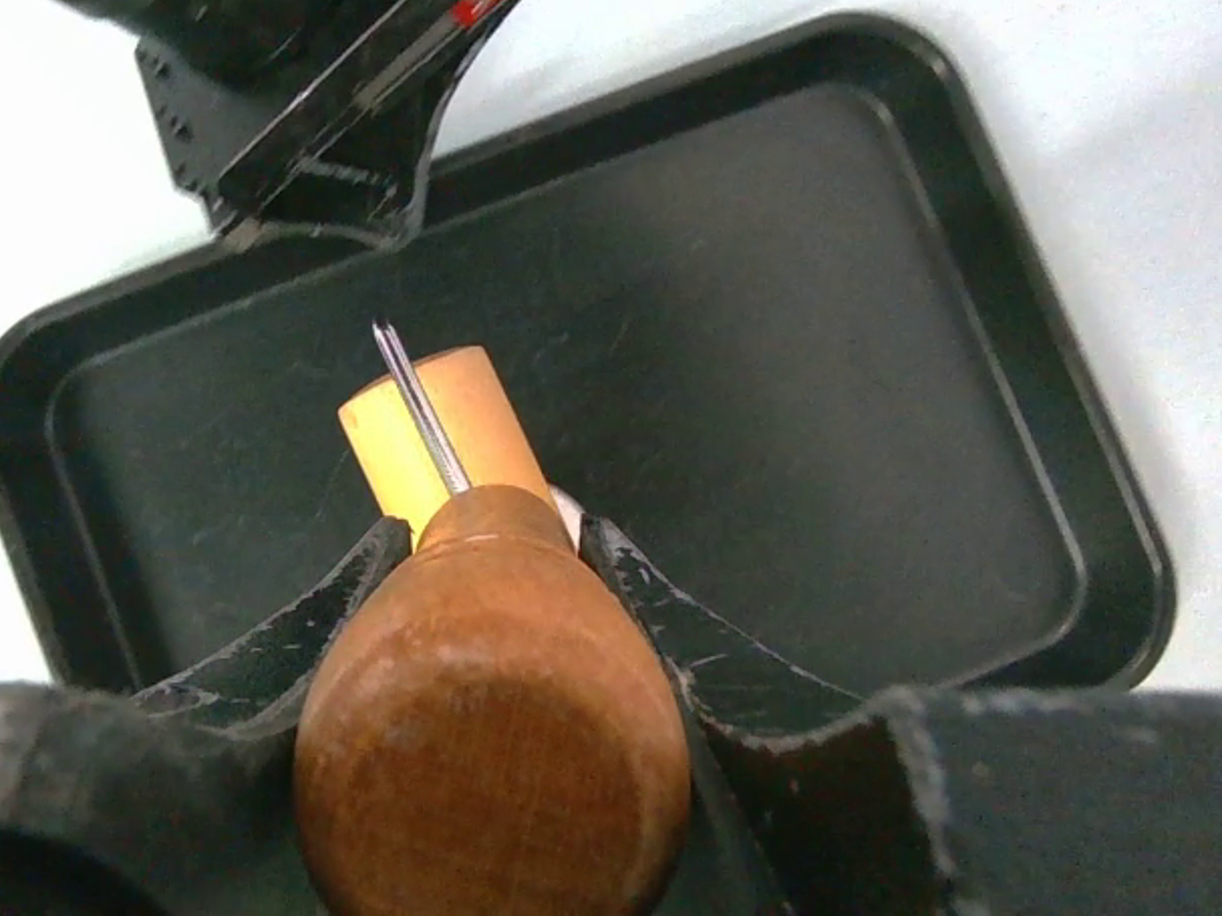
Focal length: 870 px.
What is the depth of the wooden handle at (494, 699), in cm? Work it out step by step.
Real size ≈ 2.8 cm
Endpoints: (306, 702), (672, 698)
Apparent size = √((672 - 306)² + (702 - 698)²) = 366 px
Depth = focal length · real size / apparent size = 870 · 2.8 / 366 = 6.7 cm
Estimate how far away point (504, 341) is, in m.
0.30
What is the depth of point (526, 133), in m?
0.28
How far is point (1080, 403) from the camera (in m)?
0.28
